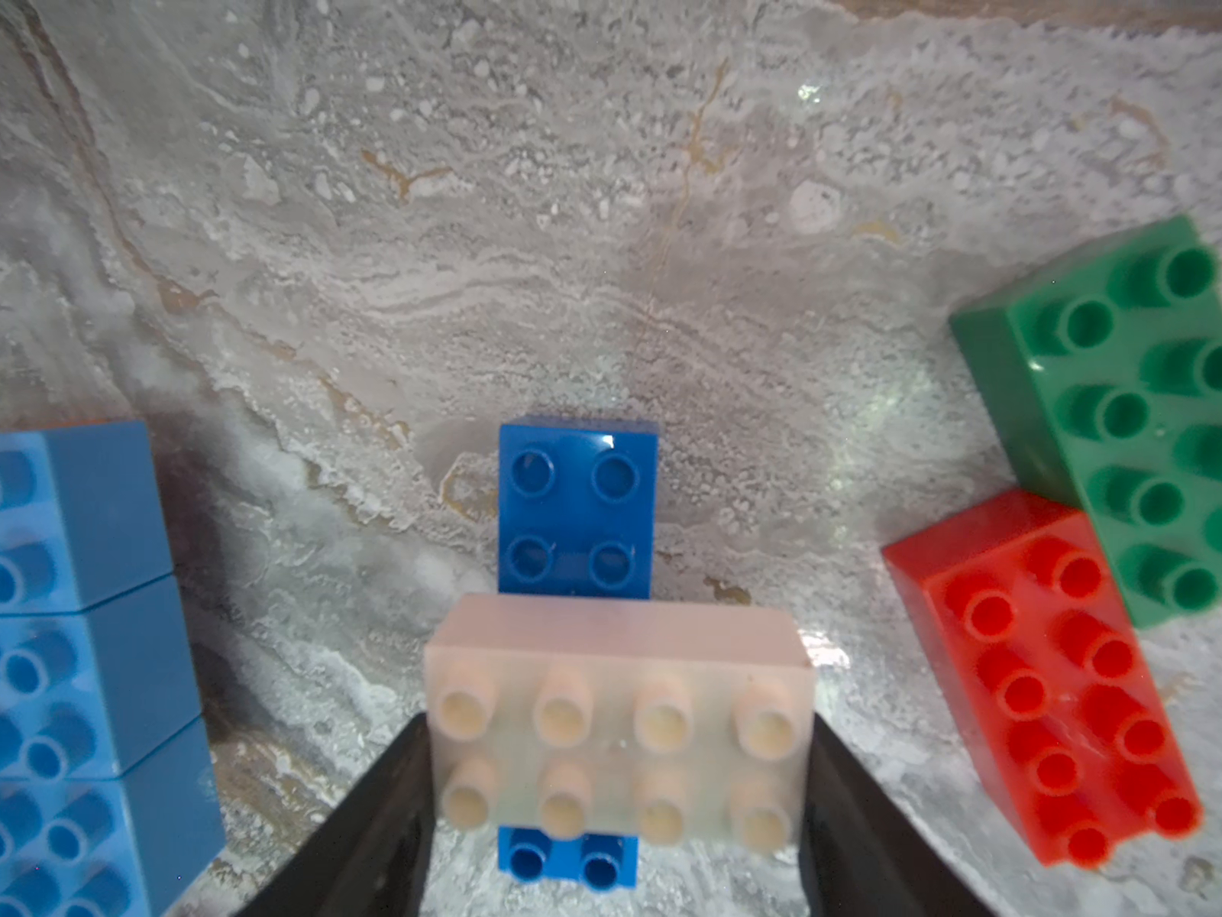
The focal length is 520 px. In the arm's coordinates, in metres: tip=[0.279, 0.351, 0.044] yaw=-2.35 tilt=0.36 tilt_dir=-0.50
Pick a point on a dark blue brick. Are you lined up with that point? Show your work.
Dark blue brick: pixel (575, 509)
Spot straight below the gripper: (612, 743)
Gap right in the image ≈ -0.009 m
Gap up in the image ≈ 0.039 m
Image right, in the arm's axes = (cos(yaw), sin(yaw)) = (cos(-2.35), sin(-2.35)) = (-0.703, -0.711)
Image up, in the arm's axes = (-sin(yaw), cos(yaw)) = (0.711, -0.703)
Move = gap right · image right + gap up · image up = -0.009 · (-0.703, -0.711) + 0.039 · (0.711, -0.703) = (0.034, -0.021) m
Target = tip + move = (0.279, 0.351) + (0.034, -0.021) = (0.313, 0.330) m
Distance to move = √(0.034² + (-0.021)²) = 0.040 m
Lined up (within 0.02 m)? 0.040 ≥ 0.02, so no
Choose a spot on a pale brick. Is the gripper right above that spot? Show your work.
Pale brick: pixel (619, 699)
Spot straight below the gripper: (612, 743)
Gap right in the image ≈ 0.002 m
Gap up in the image ≈ 0.015 m
Image right, in the arm's axes = (cos(yaw), sin(yaw)) = (cos(-2.35), sin(-2.35)) = (-0.703, -0.711)
Image up, in the arm's axes = (-sin(yaw), cos(yaw)) = (0.711, -0.703)
Move = gap right · image right + gap up · image up = 0.002 · (-0.703, -0.711) + 0.015 · (0.711, -0.703) = (0.009, -0.012) m
Target = tip + move = (0.279, 0.351) + (0.009, -0.012) = (0.288, 0.339) m
Distance to move = √(0.009² + (-0.012)²) = 0.015 m
Lined up (within 0.02 m)? 0.015 < 0.02, so yes
